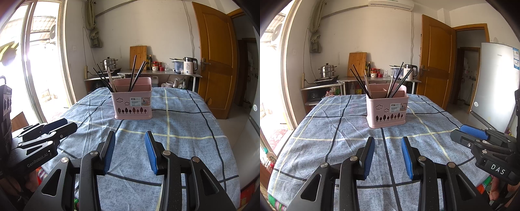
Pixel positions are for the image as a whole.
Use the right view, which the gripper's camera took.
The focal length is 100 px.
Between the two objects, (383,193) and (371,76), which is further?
(371,76)

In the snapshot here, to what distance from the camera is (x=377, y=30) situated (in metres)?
1.293

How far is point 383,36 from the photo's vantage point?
1368mm

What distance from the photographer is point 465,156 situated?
22.4 cm

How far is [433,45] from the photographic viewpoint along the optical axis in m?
1.237

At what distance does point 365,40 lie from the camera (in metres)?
1.357

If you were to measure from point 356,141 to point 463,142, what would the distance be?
0.891 feet

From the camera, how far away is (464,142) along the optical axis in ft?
0.353

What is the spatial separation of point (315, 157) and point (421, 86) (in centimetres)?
164.4

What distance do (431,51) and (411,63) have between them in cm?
48.7

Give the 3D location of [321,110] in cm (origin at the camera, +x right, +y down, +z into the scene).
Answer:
(-35.5, -1.8, 44.2)

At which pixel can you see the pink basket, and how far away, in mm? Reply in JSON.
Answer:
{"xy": [387, 108], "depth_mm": 343}

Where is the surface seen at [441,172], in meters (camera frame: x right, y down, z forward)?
(0.043, 0.049, 0.064)

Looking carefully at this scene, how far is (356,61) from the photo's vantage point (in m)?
1.450

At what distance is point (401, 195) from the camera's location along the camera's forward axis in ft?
0.494

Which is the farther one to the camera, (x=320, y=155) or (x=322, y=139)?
(x=322, y=139)

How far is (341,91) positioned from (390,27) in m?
1.410

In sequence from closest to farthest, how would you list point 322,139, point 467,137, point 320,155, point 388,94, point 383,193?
point 467,137 → point 383,193 → point 320,155 → point 322,139 → point 388,94
